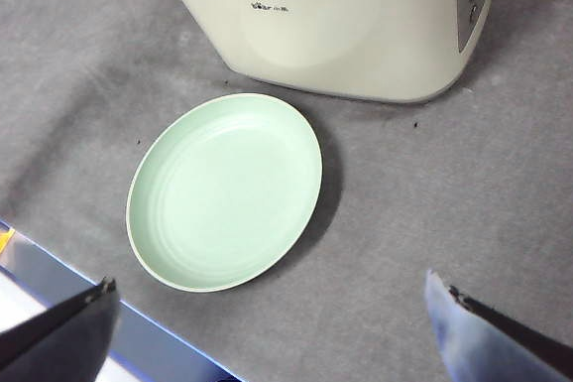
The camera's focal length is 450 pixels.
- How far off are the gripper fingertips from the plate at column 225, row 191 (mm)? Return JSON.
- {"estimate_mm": 303}
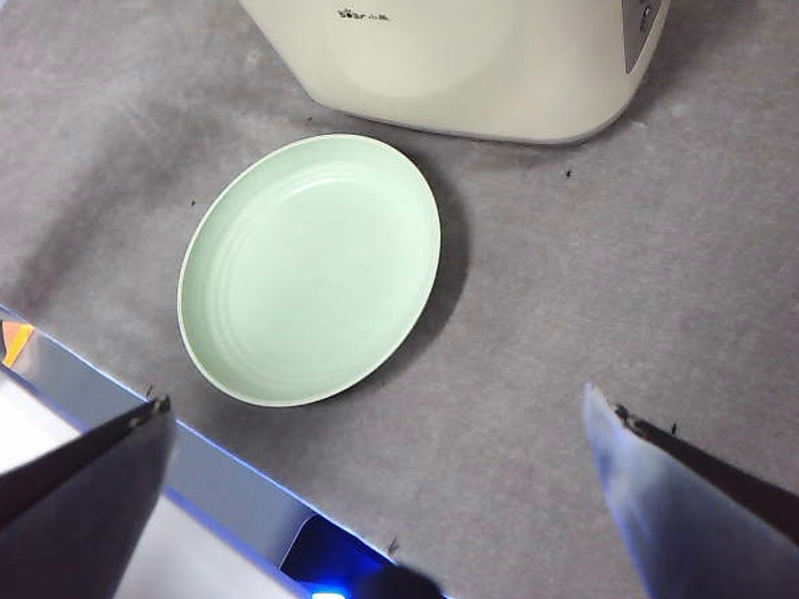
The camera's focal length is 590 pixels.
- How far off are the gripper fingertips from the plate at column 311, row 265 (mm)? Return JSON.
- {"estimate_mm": 299}
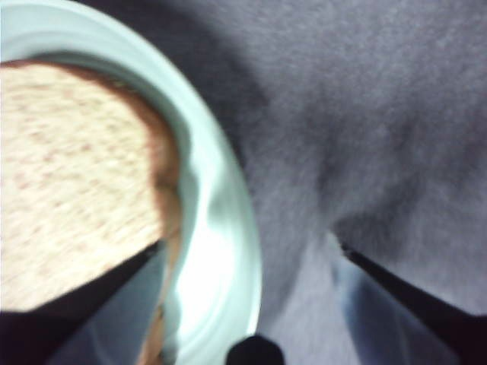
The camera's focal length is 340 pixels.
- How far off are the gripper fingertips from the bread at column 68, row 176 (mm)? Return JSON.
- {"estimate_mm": 84}
